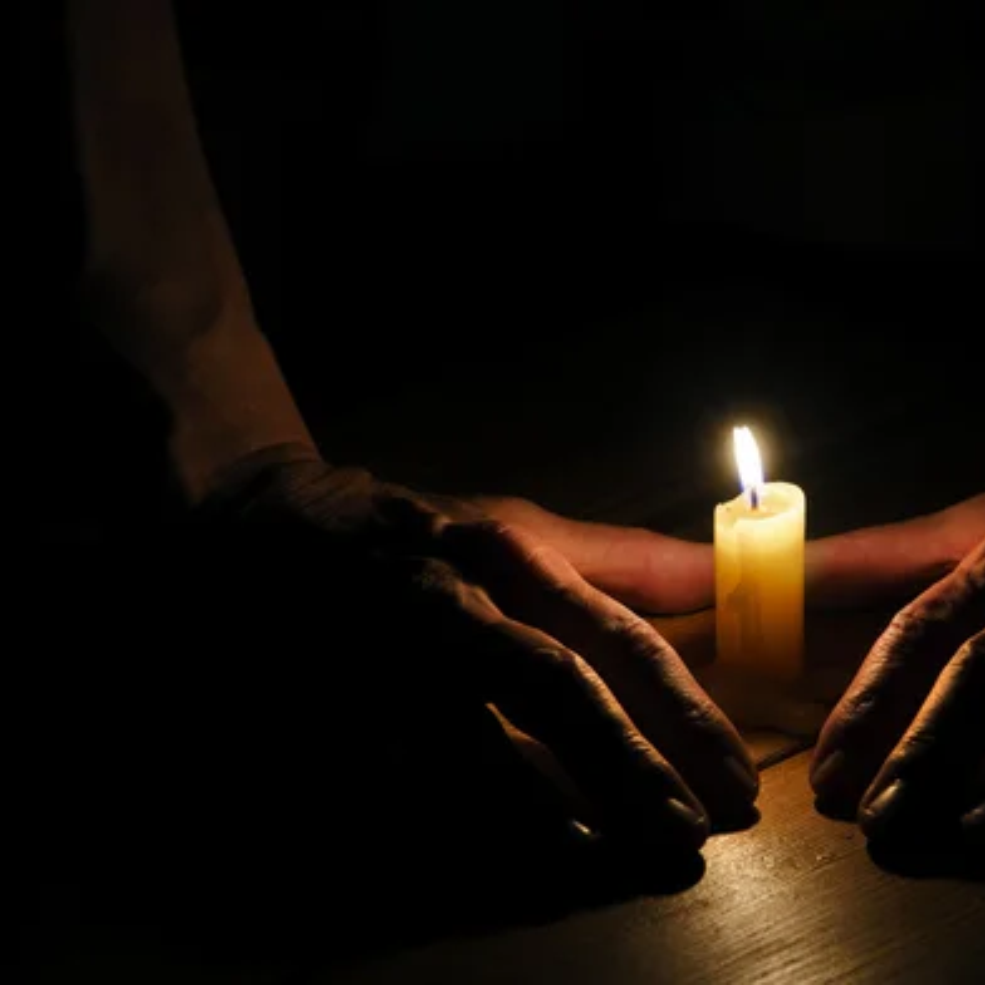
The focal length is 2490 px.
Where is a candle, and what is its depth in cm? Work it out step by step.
Pixel: (760, 571)
Edge pixels: (747, 428), (765, 677)
Span in the image = √((765 - 747)² + (677 - 428)²) = 250 px
True span ≈ 8.5 cm
Distance from the camera = focal length × true span / span in the image = 2490 × 8.5 / 250 = 84.7 cm
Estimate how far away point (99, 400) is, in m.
0.87
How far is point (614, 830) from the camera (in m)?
0.79
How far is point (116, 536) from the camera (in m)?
0.87
